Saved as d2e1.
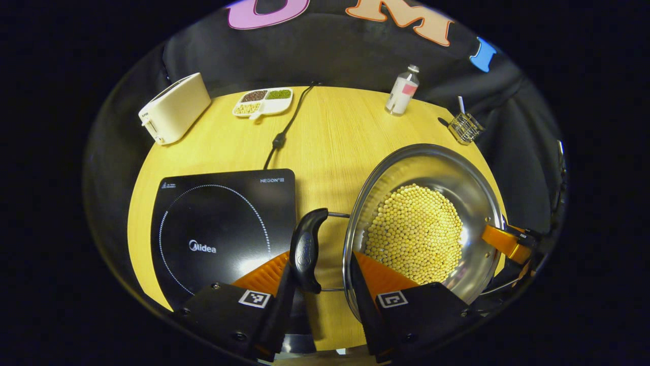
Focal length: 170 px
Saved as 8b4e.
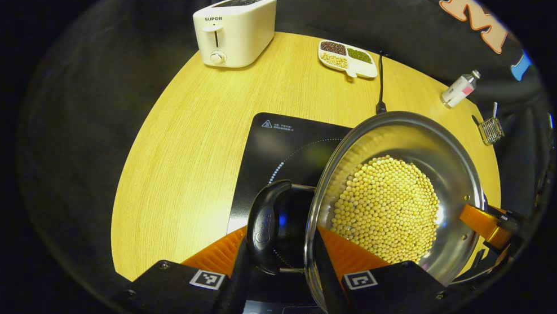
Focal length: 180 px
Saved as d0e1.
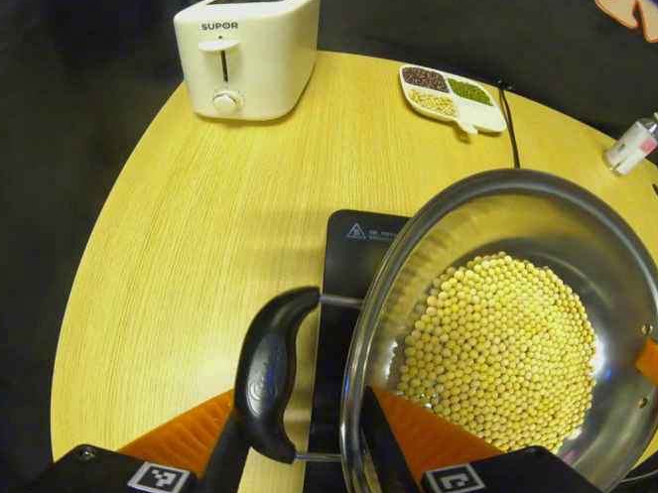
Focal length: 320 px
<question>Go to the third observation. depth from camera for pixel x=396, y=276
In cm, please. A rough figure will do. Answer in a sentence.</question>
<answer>The camera is 13 centimetres from pixel x=396, y=276.</answer>
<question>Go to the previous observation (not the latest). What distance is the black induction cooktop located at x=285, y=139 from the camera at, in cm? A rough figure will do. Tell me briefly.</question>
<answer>Estimated at 23 centimetres.</answer>
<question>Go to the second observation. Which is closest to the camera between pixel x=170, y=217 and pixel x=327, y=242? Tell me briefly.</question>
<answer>Looks like pixel x=327, y=242.</answer>
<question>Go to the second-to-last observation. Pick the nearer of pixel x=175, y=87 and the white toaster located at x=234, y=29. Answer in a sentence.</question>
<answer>The white toaster located at x=234, y=29 is in front.</answer>
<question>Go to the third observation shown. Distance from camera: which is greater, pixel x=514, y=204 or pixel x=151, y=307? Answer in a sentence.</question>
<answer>My answer is pixel x=151, y=307.</answer>
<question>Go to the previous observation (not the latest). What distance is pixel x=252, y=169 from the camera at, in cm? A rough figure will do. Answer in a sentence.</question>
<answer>Its depth is about 21 centimetres.</answer>
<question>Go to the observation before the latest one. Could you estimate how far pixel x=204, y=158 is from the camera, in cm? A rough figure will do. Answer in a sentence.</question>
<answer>I'd say 26 centimetres.</answer>
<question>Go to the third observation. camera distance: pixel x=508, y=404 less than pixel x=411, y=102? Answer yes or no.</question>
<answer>Yes.</answer>
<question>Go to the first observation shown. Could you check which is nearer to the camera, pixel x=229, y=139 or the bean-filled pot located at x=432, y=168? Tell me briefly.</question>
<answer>The bean-filled pot located at x=432, y=168, it seems.</answer>
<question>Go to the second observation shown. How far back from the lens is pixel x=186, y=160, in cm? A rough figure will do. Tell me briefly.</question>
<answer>Close to 25 centimetres.</answer>
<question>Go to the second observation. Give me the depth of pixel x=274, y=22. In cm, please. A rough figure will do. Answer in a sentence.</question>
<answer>The depth is 35 centimetres.</answer>
